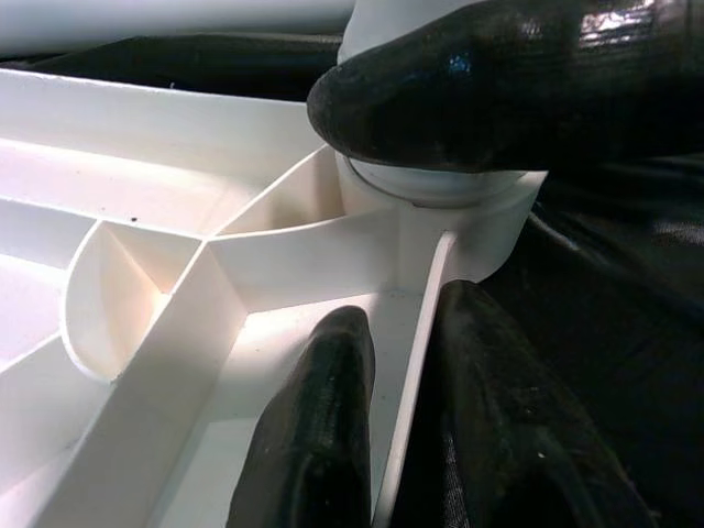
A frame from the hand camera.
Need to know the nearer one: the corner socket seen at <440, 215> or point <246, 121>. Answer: That would be the corner socket seen at <440, 215>.
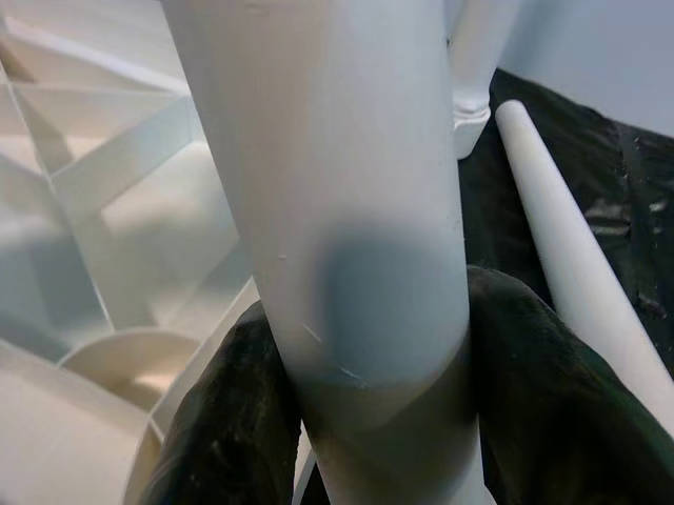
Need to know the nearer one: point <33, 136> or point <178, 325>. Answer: That would be point <178, 325>.
